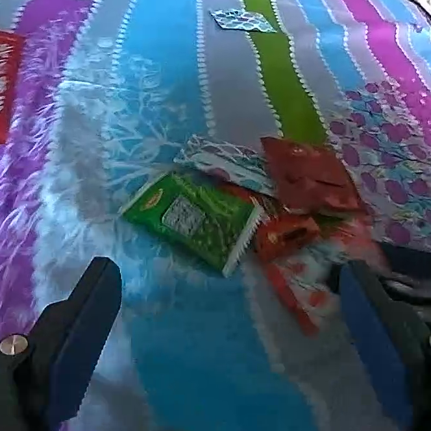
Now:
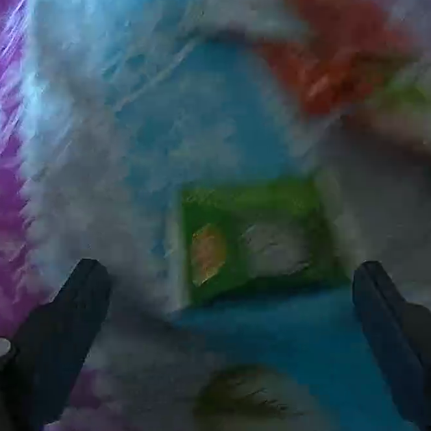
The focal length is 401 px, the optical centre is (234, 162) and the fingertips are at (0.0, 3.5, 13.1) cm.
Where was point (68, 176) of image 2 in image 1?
[70, 272]
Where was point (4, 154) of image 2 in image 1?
[24, 244]
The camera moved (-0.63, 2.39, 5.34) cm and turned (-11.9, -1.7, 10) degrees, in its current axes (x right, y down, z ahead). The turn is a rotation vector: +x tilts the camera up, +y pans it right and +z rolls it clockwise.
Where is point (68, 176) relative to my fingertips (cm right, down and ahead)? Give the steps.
Match in image 1: (70, 272)
Lens distortion: too large to triangulate
Estimated depth ≈ 14.4 cm
Right of the camera ≈ -6.3 cm
Down from the camera ≈ 0.5 cm
From the fingertips = (right, down, depth) - fingertips = (-6.3, 0.5, 14.4) - (0.0, 3.5, 13.1) = (-6.3, -3.0, 1.3) cm
Between the fingers? no
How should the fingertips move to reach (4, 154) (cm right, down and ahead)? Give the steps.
Match in image 1: (24, 244)
Lens distortion: large, but it mostly cancels out here
Corrected for the turn = (24, 244) rotated by (11.9, 1.7, -10) degrees = (54, 192)
Shift in x = 54 - 4 = 50 px
Pixels from centre = 54 - 234 = -180 px
Depth = (focal length · move right - pixels from centre · move ahead) / shift = (401 · (-0.63) - (-180) · 5.34) / 50 = (-252.63 - (-961.2)) / 50 = 708.57 / 50 = 14.2 cm
Right of the camera ≈ -9.2 cm
Down from the camera ≈ -0.4 cm
From the fingertips = (right, down, depth) - fingertips = (-9.2, -0.4, 14.2) - (0.0, 3.5, 13.1) = (-9.2, -3.9, 1.1) cm
Between the fingers? no
